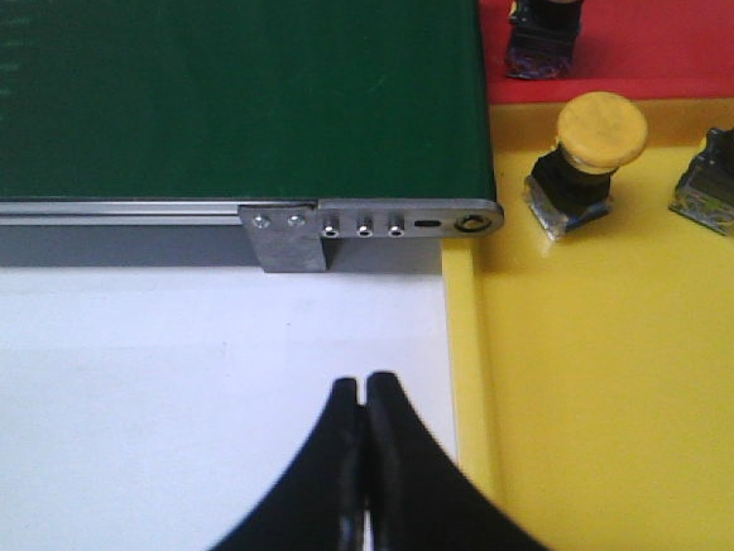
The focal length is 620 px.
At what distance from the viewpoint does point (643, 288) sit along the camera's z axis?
0.315 m

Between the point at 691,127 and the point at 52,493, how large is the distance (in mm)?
371

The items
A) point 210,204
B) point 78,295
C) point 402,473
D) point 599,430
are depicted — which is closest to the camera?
point 402,473

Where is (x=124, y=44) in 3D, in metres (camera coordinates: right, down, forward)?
(-0.119, -0.113, 0.302)

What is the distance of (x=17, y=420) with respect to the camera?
0.995ft

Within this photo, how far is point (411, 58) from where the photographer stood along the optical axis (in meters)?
0.294

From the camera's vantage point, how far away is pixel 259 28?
304 mm

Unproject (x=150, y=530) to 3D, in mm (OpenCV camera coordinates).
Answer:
(-96, 113, 281)

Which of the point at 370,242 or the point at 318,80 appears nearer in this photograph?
the point at 318,80

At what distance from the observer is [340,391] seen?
107mm

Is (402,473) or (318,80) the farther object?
(318,80)

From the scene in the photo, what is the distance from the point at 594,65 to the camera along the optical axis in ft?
1.215

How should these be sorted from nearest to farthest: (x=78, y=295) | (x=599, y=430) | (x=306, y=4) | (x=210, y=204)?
(x=210, y=204) < (x=599, y=430) < (x=306, y=4) < (x=78, y=295)

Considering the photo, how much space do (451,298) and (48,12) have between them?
0.248m

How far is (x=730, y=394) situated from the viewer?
0.291m

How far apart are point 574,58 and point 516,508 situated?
260mm

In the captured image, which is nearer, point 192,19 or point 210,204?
point 210,204

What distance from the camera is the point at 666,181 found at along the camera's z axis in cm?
34.0

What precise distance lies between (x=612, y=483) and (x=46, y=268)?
0.303 metres

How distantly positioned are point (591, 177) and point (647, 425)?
116 millimetres

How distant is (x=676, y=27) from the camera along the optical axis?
38.0cm

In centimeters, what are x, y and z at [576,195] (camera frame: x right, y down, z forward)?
(10.1, -3.9, 29.8)

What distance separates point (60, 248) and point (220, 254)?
0.291 ft
